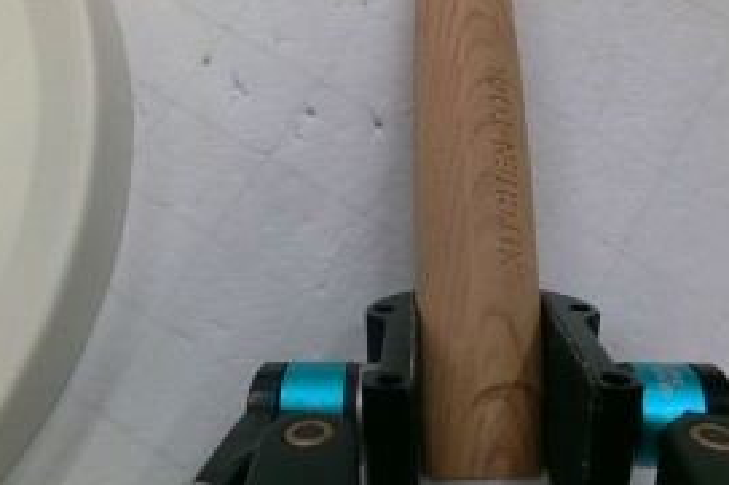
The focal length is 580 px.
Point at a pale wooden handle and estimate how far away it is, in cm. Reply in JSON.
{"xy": [478, 269], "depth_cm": 8.4}
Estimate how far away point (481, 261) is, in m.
0.084
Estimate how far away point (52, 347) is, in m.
0.105
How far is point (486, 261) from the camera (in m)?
0.084
